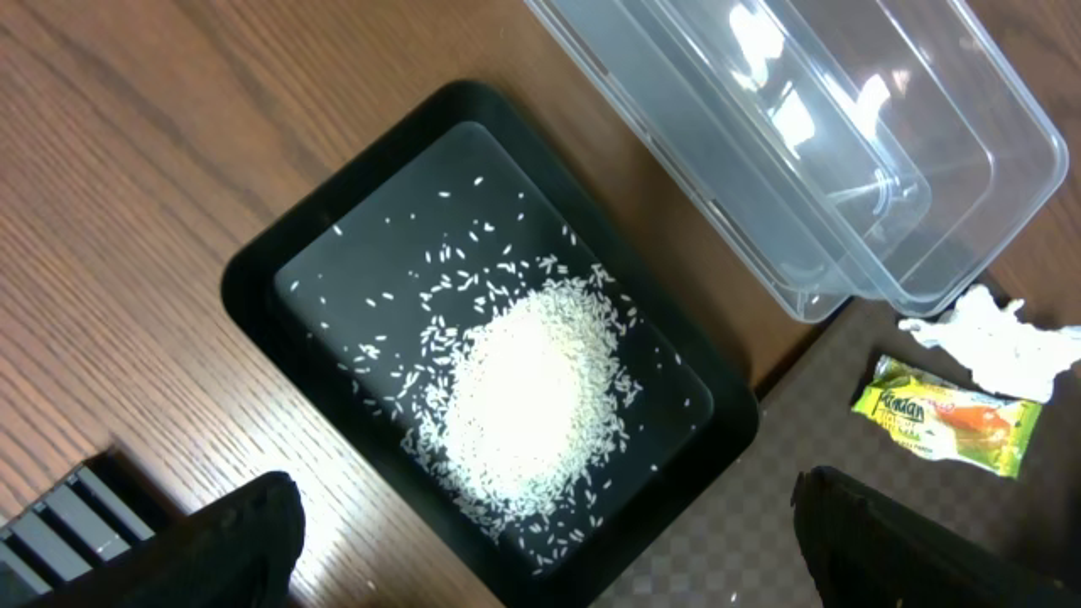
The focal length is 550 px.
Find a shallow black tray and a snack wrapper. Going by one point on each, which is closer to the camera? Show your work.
Shallow black tray: pixel (328, 247), depth ≈ 32.4 cm
Snack wrapper: pixel (948, 423), depth ≈ 37.6 cm
Compare the depths: 32.4 < 37.6
Answer: shallow black tray
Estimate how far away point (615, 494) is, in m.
0.348
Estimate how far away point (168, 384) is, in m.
0.313
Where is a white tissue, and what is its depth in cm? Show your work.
Position in the image: (1015, 355)
Edge pixels: (973, 379), (1005, 306)
Apparent span = sqrt((1005 - 973)^2 + (379 - 306)^2) = 80 px
Real span ≈ 5.6 cm
Distance = focal length * real span / apparent span = 550 * 5.6 / 80 = 38.5 cm
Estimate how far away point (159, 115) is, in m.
0.315
